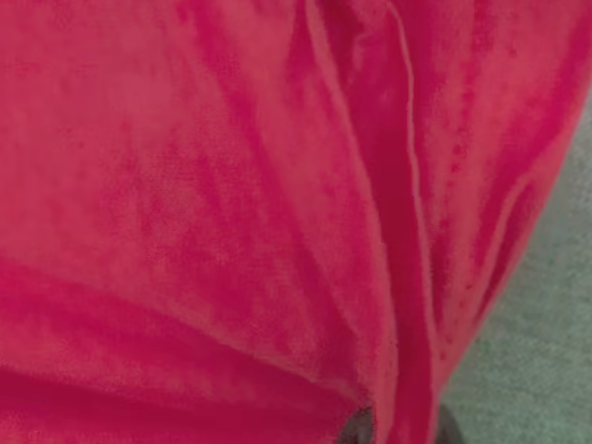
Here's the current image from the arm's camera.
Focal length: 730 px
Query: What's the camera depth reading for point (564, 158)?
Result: 4.3 in
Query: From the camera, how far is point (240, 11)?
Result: 4.3 in
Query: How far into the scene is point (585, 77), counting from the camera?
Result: 4.1 in
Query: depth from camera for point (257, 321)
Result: 4.3 in
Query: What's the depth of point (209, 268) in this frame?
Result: 4.4 in
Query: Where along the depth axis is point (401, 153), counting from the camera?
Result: 4.0 in
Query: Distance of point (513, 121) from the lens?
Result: 4.0 in
